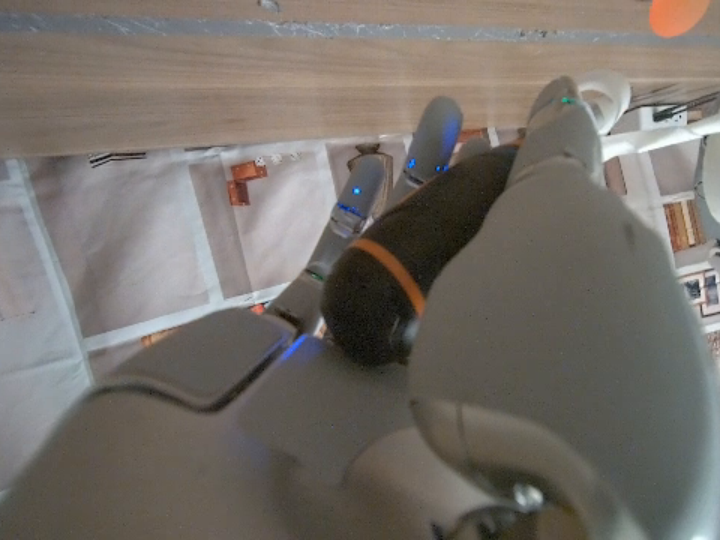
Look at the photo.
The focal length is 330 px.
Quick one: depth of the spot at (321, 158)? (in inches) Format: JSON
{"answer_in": 21.5}
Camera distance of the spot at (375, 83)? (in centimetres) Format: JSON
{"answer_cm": 38.3}
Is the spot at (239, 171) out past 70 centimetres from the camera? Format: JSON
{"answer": false}
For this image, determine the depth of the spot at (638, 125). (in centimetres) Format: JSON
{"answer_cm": 59.1}
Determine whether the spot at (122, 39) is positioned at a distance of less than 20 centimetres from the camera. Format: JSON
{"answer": false}
